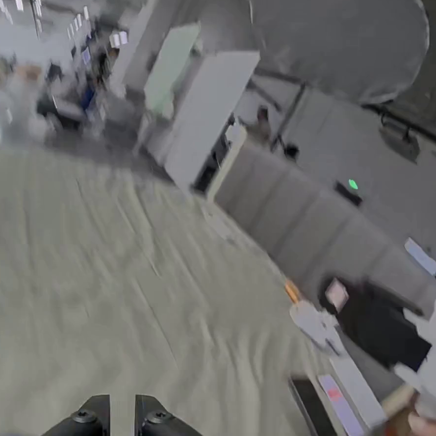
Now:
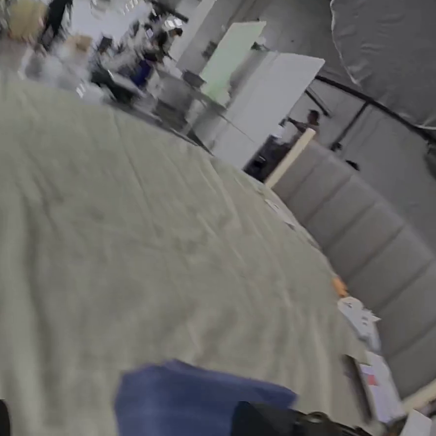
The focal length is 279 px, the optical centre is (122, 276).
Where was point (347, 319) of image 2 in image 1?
[300, 329]
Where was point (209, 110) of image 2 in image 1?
[156, 125]
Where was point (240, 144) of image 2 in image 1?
[188, 156]
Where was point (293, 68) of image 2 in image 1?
[230, 66]
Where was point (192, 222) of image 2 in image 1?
[84, 271]
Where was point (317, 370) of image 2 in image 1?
[238, 406]
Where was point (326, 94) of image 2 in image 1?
[273, 87]
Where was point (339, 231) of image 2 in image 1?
[285, 232]
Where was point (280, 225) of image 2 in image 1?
[214, 240]
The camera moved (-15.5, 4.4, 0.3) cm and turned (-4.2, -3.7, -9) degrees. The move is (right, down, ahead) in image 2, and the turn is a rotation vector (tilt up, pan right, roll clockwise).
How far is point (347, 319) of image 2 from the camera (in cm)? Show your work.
In image 1: (300, 329)
Lens distortion: too large to triangulate
Depth ≈ 63.2 cm
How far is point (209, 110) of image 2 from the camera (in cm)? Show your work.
In image 1: (156, 125)
Lens distortion: too large to triangulate
Depth ≈ 368.2 cm
